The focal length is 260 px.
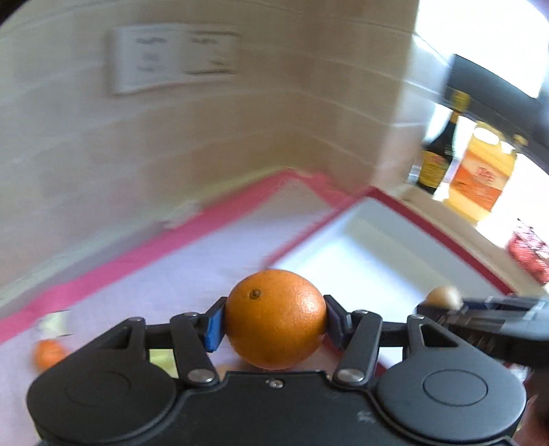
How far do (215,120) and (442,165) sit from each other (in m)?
0.507

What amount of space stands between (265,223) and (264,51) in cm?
25.1

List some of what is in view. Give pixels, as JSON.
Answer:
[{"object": "brown fruit", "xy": [442, 297]}]

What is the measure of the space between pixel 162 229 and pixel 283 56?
0.997 feet

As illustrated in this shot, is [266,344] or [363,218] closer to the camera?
[266,344]

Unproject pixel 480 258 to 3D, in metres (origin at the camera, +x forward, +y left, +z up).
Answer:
(0.437, -0.482, -0.052)

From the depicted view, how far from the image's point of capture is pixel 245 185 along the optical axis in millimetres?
409

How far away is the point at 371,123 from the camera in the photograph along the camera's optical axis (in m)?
0.344

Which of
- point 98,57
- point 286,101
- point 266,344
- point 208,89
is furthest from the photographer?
point 286,101

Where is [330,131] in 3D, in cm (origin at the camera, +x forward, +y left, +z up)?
(40.7, -10.0, 18.4)

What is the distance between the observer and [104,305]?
242 millimetres

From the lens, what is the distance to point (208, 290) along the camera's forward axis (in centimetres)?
28.6

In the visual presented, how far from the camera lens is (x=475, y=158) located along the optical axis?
0.417m

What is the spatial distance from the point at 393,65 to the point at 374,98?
0.064m

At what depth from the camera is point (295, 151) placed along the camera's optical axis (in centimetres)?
44.9

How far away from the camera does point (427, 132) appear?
441 millimetres

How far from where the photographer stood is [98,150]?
8.33 inches

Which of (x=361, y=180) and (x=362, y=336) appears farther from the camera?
(x=361, y=180)
